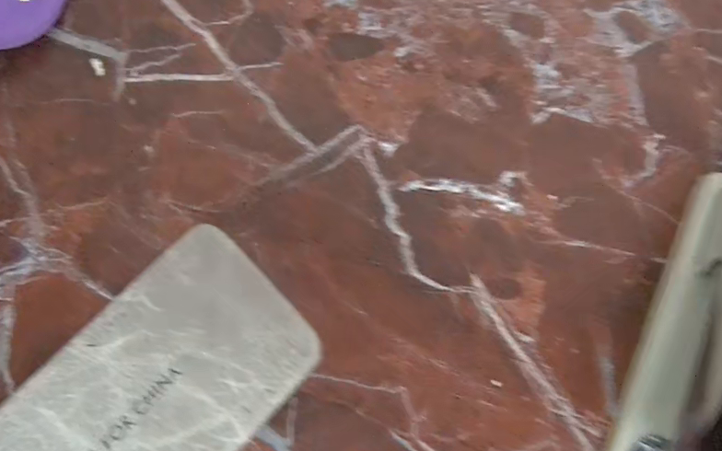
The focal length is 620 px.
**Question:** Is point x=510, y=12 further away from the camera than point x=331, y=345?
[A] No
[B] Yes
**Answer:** [B]

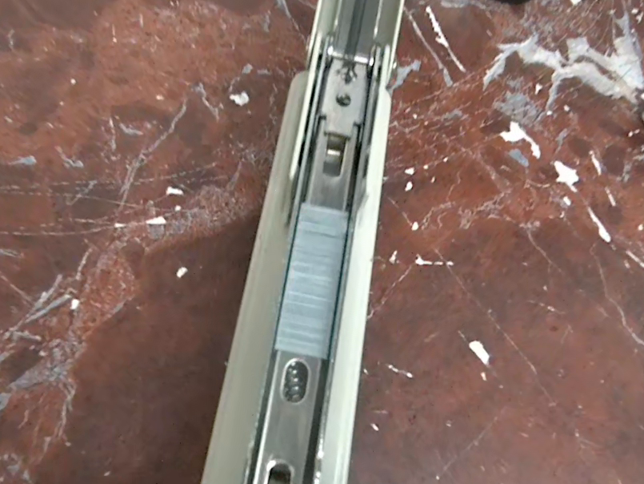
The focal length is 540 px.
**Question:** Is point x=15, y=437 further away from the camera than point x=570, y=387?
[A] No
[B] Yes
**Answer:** [A]

